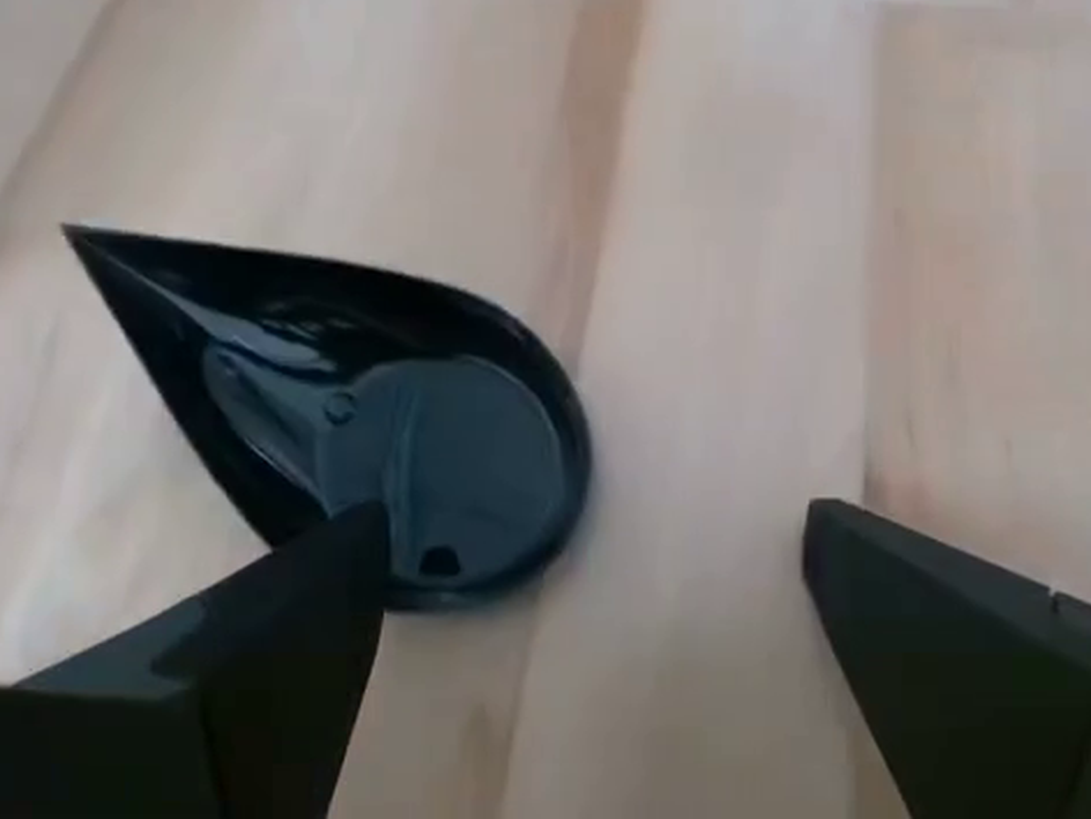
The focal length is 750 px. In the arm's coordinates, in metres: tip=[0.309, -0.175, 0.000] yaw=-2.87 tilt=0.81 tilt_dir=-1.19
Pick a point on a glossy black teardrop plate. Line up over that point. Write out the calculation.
Glossy black teardrop plate: at (359, 387)
Spot straight below the gripper: (608, 553)
Offset right in the image ≈ -0.036 m
Offset up in the image ≈ 0.023 m
Image right, in the arm's axes = (cos(yaw), sin(yaw)) = (cos(-2.87), sin(-2.87)) = (-0.963, -0.268)
Image up, in the arm's axes = (-sin(yaw), cos(yaw)) = (0.268, -0.963)
Move = offset right × image right + offset up × image up = -0.036 × (-0.963, -0.268) + 0.023 × (0.268, -0.963) = (0.041, -0.013) m
New position = tip + move = (0.309, -0.175) + (0.041, -0.013) = (0.350, -0.188) m
Distance to move = √(0.041² + (-0.013)²) = 0.043 m
Lined up to begin with (within 0.02 m)? 0.043 ≥ 0.02, so no
